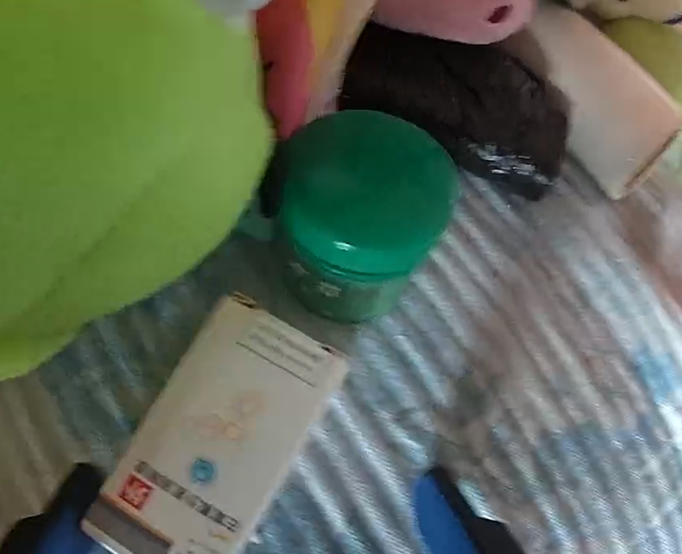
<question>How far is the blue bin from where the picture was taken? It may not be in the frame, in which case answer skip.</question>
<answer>skip</answer>
